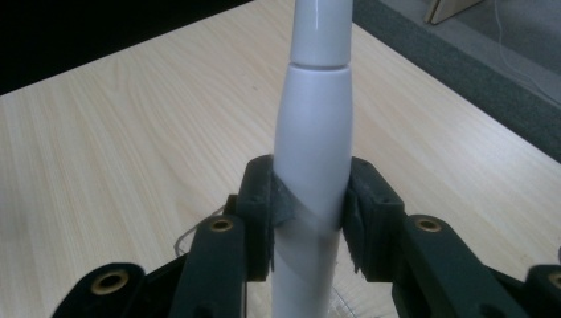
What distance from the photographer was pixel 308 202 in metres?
0.087

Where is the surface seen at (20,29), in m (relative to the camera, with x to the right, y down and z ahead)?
(-0.366, -0.184, 0.405)

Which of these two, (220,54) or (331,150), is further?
(220,54)

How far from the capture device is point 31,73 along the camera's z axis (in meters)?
0.434

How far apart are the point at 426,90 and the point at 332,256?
1.112ft

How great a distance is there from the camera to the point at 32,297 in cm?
24.7

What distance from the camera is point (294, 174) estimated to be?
0.279ft

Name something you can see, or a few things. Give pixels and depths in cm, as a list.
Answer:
- toothbrush (314,159): 8.2 cm

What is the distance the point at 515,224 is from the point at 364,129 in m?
0.171

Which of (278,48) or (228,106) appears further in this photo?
(278,48)

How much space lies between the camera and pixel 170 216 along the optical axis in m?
0.283

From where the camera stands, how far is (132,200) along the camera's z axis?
11.57 inches

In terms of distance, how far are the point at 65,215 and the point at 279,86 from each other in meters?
0.279

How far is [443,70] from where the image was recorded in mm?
1365

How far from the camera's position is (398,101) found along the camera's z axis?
1.173ft

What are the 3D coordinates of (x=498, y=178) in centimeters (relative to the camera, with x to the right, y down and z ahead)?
(22.8, 1.9, 29.6)

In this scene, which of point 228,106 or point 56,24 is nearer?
point 228,106

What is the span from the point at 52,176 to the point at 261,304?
26.6 cm
